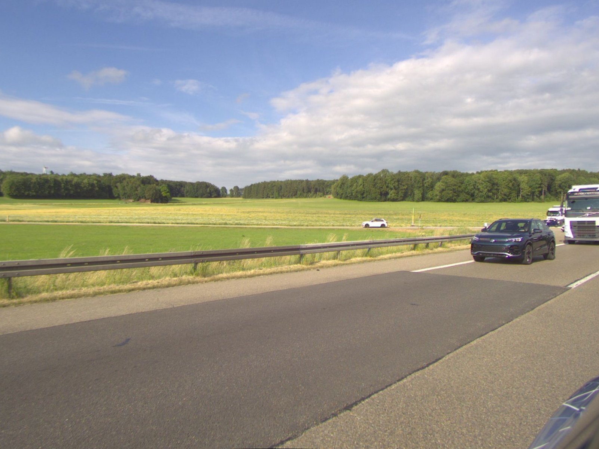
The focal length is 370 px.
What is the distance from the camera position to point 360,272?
1111 cm

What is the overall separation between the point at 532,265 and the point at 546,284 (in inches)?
170

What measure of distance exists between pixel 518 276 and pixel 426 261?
3820 mm

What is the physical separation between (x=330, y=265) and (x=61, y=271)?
796 cm

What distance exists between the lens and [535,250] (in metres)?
14.0

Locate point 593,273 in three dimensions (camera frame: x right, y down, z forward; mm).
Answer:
(8321, 1329, 11144)

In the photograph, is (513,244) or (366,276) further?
(513,244)

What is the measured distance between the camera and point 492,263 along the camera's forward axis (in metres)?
13.6

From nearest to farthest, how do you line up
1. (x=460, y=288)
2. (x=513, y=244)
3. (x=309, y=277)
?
(x=460, y=288) < (x=309, y=277) < (x=513, y=244)

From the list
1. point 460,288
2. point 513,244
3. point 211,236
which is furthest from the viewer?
point 211,236

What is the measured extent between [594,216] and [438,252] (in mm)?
13684

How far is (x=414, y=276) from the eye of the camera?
1043 cm

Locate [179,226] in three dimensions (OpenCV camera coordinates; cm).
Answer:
(-2288, 46, 6911)

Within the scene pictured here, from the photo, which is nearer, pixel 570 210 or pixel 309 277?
pixel 309 277

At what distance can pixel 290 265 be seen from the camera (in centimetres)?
1167

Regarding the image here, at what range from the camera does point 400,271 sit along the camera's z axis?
37.8 ft

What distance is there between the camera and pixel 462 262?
14.0 meters

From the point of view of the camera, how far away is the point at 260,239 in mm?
44047

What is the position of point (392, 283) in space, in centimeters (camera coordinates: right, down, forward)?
(221, 135, 905)

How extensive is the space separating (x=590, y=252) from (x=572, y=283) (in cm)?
1163

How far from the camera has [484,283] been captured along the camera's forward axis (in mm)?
9171

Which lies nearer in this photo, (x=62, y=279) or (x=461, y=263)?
(x=62, y=279)

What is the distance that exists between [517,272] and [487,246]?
301 centimetres
